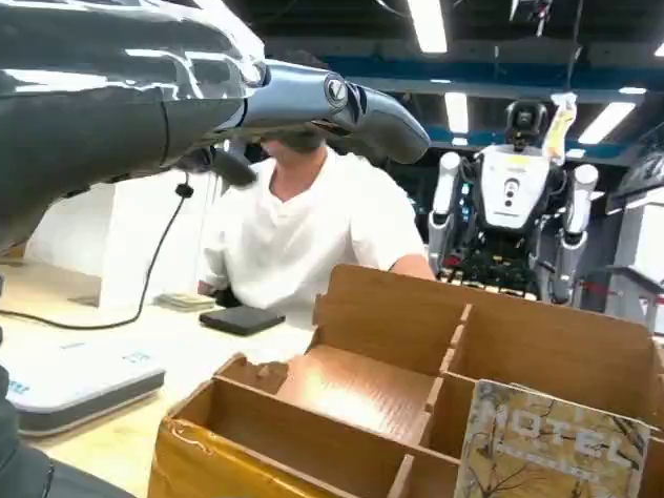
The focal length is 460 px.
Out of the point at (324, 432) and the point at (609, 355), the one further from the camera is the point at (609, 355).
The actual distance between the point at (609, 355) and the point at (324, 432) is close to 16.4 cm.
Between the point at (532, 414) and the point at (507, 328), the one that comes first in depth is the point at (532, 414).
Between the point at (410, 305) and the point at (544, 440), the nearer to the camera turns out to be the point at (544, 440).
